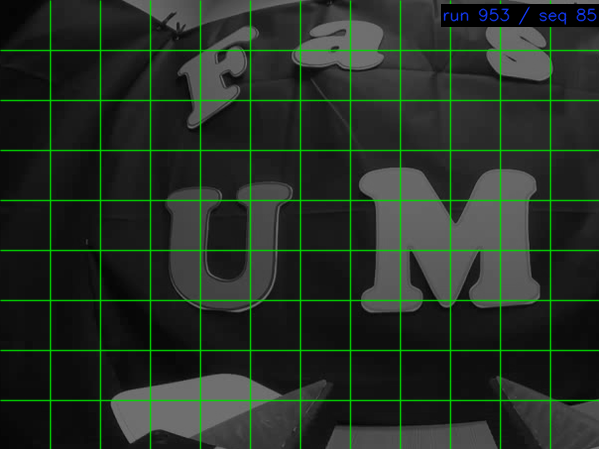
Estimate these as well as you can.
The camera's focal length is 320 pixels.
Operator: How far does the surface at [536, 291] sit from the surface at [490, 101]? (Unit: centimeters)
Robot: 47.4 centimeters or so.
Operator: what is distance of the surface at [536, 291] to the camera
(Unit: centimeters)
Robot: About 45.4 centimeters from the camera.
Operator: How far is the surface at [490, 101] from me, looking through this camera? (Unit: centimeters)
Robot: I'd estimate 55.1 centimeters.
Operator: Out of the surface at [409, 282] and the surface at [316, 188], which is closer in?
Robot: The surface at [409, 282] is nearer the lens.
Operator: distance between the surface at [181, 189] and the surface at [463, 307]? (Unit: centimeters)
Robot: Approximately 68.9 centimeters.
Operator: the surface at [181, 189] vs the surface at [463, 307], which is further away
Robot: The surface at [181, 189], it's more distant.
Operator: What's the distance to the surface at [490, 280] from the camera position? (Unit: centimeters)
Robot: It's about 48.8 centimeters away.
